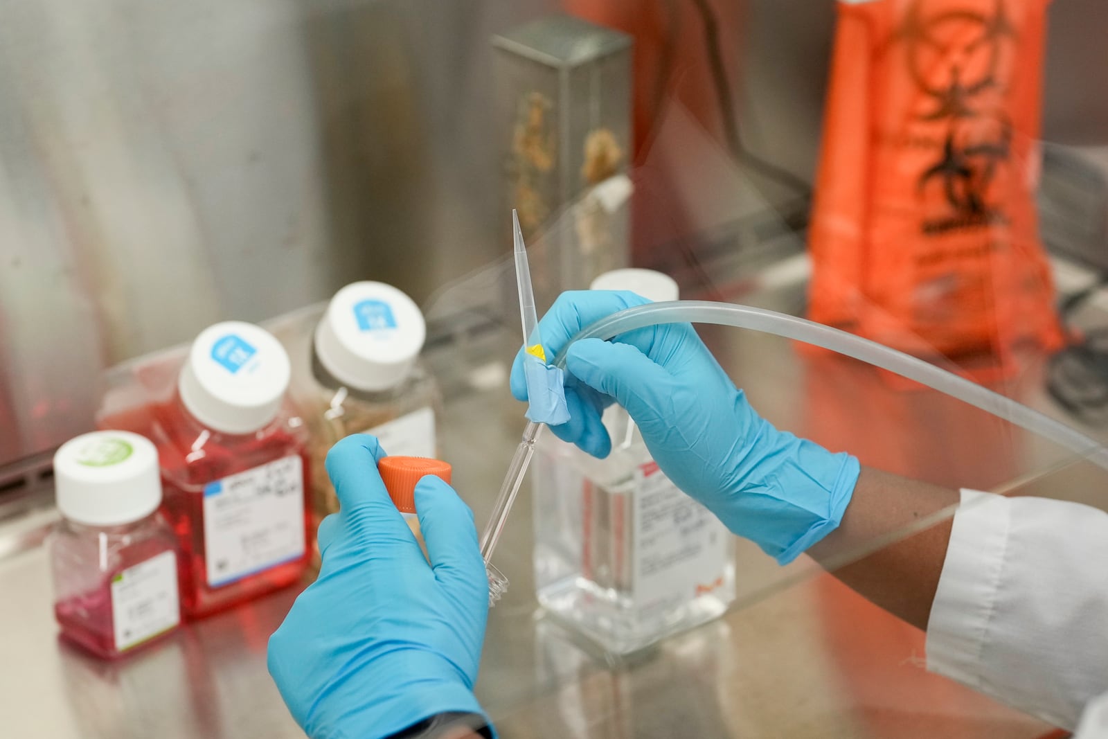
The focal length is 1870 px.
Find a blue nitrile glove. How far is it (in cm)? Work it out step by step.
Pixel: (695, 426)
Edges: (546, 317), (834, 526)
Apparent size = sqrt((834 - 546)^2 + (526 - 317)^2) = 356 px
Real size: about 17.6 cm
Distance from the camera = focal length * real size / apparent size = 1870 * 17.6 / 356 = 92.4 cm
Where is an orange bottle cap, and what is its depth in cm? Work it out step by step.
Pixel: (409, 476)
Edges: (385, 487), (449, 462)
Apparent size = sqrt((449 - 385)^2 + (487 - 462)^2) = 69 px
Real size: about 3.2 cm
Distance from the camera = focal length * real size / apparent size = 1870 * 3.2 / 69 = 86.7 cm
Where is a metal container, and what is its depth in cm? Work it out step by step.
Pixel: (566, 146)
Edges: (557, 16), (575, 286)
Apparent size = sqrt((575 - 557)^2 + (286 - 16)^2) = 271 px
Real size: about 16.4 cm
Distance from the camera = focal length * real size / apparent size = 1870 * 16.4 / 271 = 113.2 cm
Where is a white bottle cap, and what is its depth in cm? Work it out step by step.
Pixel: (234, 378)
Edges: (210, 428), (258, 327)
Apparent size = sqrt((258 - 210)^2 + (428 - 327)^2) = 112 px
Real size: about 5.8 cm
Distance from the camera = focal length * real size / apparent size = 1870 * 5.8 / 112 = 96.8 cm
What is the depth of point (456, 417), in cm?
117.7
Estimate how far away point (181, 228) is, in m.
1.089
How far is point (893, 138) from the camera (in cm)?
119.7
